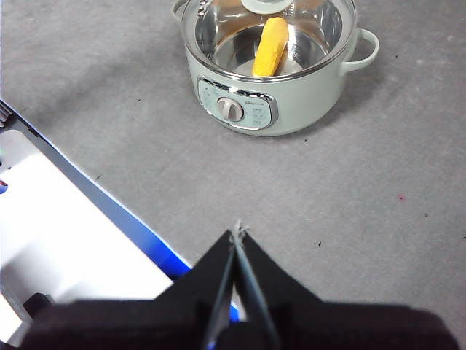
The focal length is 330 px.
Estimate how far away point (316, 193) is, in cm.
46.5
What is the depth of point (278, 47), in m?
0.50
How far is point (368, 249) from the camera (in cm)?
42.4
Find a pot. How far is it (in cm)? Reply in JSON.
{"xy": [274, 79], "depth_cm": 38.8}
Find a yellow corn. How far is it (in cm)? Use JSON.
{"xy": [271, 47], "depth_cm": 49.2}
